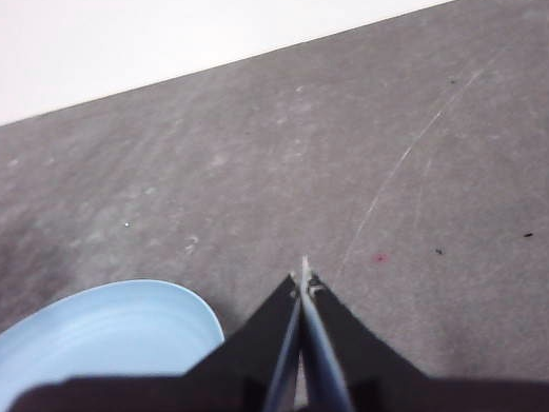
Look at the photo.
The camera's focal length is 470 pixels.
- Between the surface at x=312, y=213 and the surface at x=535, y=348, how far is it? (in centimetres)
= 18.3
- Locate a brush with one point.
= Not visible.
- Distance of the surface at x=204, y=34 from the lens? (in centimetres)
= 75.4
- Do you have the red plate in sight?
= No.
